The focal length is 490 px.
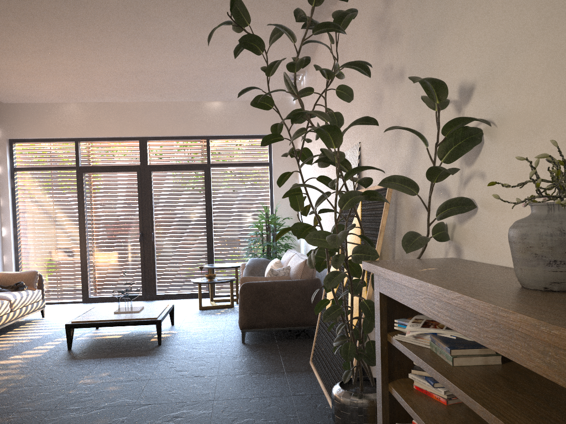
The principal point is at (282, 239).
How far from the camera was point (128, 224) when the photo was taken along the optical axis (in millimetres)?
8765

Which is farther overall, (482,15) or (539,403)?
(482,15)

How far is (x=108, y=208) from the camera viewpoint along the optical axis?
8728 mm

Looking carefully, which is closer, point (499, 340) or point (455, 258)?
point (499, 340)

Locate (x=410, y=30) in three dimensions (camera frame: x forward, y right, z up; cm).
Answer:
(289, 75, 123)

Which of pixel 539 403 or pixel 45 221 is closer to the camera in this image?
pixel 539 403

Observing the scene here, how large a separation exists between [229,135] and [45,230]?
3653 mm

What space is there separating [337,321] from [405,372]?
654 mm

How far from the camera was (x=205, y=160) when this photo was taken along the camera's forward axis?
8841 mm

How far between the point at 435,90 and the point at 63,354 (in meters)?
4.77

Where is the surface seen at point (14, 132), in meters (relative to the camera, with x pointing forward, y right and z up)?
(8.38, -4.59, 1.83)

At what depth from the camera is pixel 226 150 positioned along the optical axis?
8862 mm

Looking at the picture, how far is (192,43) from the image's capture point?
559 cm

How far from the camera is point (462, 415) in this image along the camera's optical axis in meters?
1.86

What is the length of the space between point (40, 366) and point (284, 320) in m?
2.52

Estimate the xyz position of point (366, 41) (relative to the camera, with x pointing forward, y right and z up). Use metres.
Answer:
(3.87, 0.66, 1.56)

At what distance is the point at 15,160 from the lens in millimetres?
8551

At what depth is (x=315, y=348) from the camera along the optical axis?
4584 mm

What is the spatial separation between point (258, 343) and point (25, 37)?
4.18m

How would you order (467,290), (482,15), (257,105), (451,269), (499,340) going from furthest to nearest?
(257,105) > (482,15) > (451,269) > (467,290) > (499,340)

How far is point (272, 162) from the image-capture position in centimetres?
887

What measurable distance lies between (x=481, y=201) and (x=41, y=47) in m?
5.40

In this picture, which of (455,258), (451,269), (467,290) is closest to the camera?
(467,290)
